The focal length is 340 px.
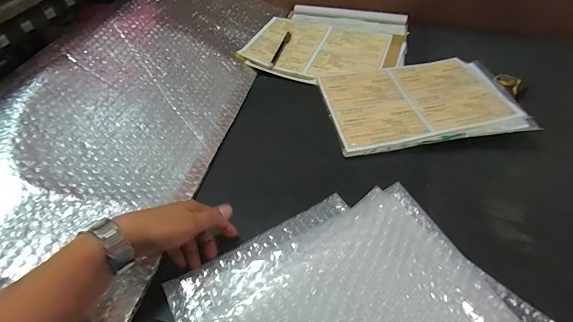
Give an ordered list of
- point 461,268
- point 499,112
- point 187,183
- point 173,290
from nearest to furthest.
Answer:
point 461,268 → point 173,290 → point 187,183 → point 499,112

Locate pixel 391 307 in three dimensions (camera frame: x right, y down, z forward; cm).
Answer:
(9.5, 13.3, 30.5)

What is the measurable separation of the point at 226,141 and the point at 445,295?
0.39 m

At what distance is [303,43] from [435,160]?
412mm

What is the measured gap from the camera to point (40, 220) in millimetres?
391

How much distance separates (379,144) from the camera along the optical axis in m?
0.54

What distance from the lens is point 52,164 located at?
44.0 centimetres

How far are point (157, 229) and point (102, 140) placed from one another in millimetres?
224

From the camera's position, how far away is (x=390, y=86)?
0.64 metres

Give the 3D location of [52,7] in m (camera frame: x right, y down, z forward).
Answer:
(-0.409, -0.267, 0.588)

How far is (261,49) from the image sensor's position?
0.73m

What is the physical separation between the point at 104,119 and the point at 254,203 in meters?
0.26

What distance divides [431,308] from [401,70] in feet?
1.64

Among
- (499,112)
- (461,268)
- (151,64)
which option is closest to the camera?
(461,268)

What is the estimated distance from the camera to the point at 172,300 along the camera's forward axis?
37.5 cm

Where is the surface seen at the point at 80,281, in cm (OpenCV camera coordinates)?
(-18.6, 10.8, 30.3)

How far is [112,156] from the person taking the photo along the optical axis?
481mm

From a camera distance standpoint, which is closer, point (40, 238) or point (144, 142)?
point (40, 238)

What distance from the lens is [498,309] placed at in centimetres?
31.9

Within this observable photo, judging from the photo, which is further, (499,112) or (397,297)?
(499,112)

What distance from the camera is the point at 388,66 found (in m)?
0.69

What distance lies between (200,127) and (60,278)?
1.051 ft
